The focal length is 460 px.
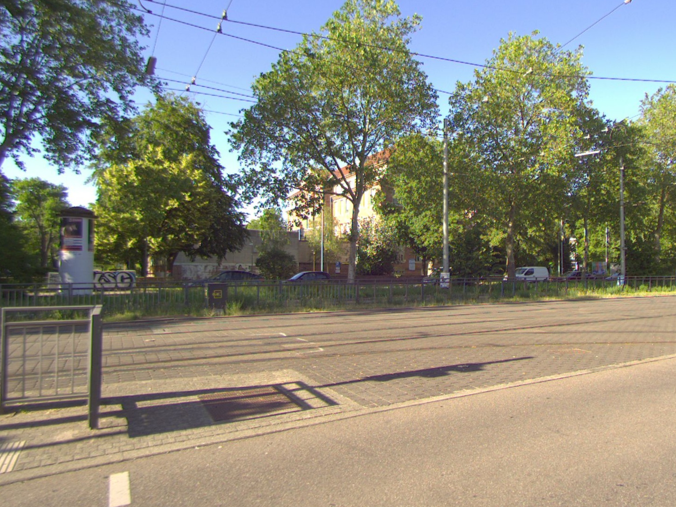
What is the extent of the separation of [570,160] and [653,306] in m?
20.2

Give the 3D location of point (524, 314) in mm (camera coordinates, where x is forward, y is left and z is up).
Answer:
(11864, -4955, -1579)

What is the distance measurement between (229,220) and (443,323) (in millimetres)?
36363

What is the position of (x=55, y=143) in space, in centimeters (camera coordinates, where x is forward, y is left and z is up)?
(2018, 1150, 434)

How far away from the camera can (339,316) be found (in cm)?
1216

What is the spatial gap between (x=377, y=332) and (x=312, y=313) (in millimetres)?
4128

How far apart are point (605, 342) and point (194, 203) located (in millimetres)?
34319

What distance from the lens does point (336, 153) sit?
2925 cm

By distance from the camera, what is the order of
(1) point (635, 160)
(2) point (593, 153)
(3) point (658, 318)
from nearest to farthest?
(3) point (658, 318) < (2) point (593, 153) < (1) point (635, 160)

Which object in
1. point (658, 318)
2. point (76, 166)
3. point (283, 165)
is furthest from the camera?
point (283, 165)

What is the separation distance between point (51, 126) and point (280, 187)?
36.7 ft

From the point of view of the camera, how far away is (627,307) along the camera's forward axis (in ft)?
45.1

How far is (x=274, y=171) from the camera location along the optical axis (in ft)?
95.4

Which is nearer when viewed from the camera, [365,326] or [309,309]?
[365,326]

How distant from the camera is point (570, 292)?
1942cm

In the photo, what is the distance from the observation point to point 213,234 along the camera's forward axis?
160 ft

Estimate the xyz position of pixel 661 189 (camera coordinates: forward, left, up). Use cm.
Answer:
(4370, -3272, 620)

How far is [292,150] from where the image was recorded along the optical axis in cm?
3177

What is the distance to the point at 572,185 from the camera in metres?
43.5

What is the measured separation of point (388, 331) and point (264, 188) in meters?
19.9

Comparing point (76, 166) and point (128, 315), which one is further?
point (76, 166)

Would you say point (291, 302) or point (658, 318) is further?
point (291, 302)

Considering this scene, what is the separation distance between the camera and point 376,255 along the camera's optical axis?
158ft
